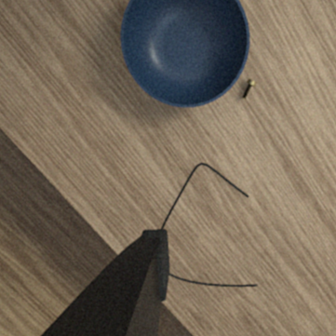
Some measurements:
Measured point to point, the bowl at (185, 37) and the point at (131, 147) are 14.6 centimeters apart.
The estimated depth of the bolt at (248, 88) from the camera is 36.2 centimeters.
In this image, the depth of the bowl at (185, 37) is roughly 35.7 centimeters.
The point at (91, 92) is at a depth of 38.7 centimeters.
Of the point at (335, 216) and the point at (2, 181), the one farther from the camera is the point at (2, 181).
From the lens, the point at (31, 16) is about 37.0 centimeters away.
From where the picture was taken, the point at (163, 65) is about 36.7 centimeters away.
